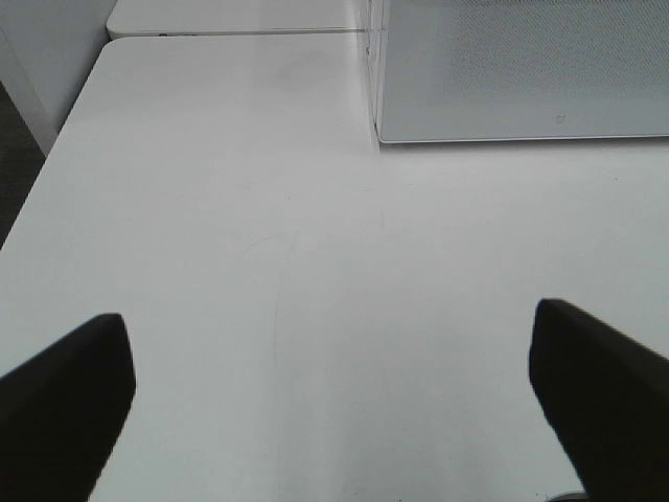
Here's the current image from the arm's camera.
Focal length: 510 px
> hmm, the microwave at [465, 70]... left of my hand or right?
right
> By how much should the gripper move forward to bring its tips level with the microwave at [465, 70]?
15.0 in
